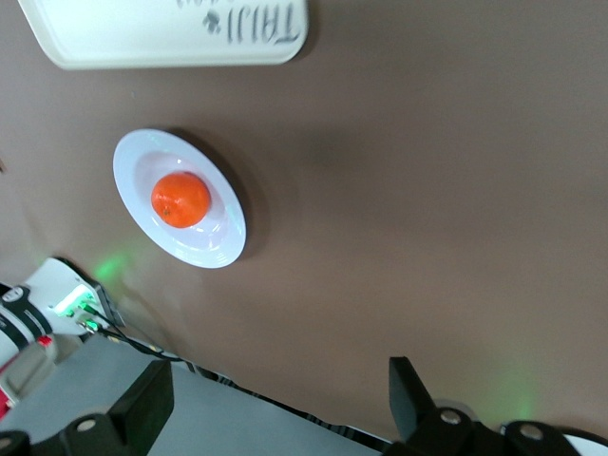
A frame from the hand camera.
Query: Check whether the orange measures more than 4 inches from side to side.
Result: no
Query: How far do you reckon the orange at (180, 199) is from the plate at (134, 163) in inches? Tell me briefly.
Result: Roughly 3.9 inches in a straight line.
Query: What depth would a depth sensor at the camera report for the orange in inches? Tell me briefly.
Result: Close to 18.5 inches.
